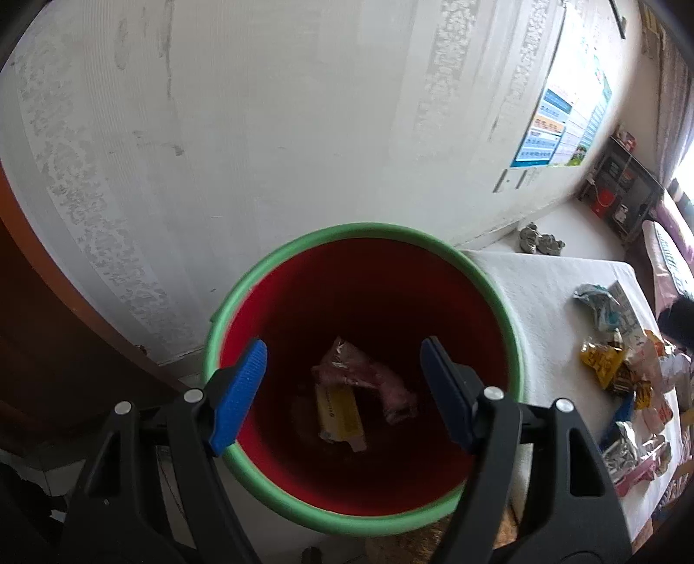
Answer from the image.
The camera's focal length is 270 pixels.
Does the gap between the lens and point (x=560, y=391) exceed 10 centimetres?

yes

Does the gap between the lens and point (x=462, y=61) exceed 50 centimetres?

no

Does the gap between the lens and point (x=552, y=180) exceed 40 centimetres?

yes

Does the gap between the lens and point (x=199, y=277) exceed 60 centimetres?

no

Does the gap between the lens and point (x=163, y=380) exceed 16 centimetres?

yes

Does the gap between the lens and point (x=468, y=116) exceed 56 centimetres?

no

